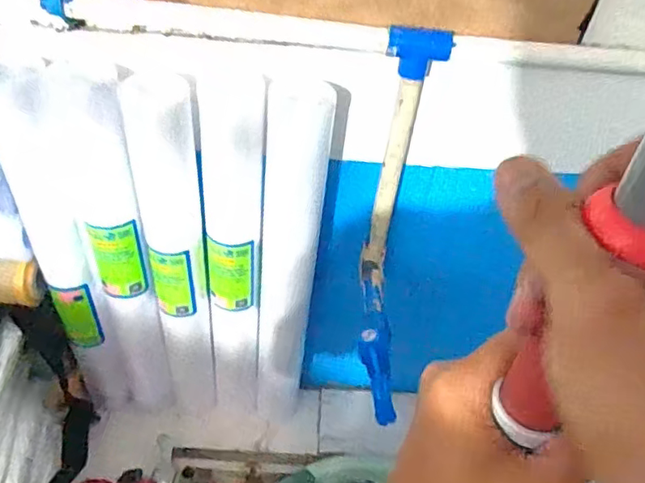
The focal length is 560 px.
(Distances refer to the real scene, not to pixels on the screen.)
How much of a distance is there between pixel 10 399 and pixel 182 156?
0.375m

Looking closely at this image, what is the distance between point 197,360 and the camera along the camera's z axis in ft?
2.466

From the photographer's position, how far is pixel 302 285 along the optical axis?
0.645m

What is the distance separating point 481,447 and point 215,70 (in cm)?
39.5

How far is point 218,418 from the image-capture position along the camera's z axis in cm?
80.2

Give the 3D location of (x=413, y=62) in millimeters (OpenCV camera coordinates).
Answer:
(81, -159, 498)

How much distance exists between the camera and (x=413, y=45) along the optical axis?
0.488 metres

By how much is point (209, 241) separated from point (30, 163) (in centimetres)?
18.9

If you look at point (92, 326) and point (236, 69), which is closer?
point (236, 69)

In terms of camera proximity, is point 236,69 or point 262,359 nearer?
point 236,69

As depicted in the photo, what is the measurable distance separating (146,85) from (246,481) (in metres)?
0.540

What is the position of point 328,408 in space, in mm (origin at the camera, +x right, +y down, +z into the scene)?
(9, 248, 829)

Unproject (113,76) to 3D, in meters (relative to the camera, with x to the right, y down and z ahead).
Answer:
(-0.186, -0.147, 0.498)

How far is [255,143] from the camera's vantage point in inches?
21.04

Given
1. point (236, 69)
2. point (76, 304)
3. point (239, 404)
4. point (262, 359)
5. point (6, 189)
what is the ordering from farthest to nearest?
point (239, 404)
point (262, 359)
point (76, 304)
point (6, 189)
point (236, 69)

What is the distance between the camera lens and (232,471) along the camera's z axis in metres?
0.766

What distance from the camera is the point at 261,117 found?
20.43 inches

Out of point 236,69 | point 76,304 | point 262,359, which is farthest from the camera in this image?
point 262,359

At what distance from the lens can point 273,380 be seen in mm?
774

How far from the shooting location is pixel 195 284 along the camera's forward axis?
2.118 ft

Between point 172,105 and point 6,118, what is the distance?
0.543 feet

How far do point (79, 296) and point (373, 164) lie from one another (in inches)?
14.55

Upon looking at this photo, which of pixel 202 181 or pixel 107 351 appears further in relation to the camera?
pixel 107 351
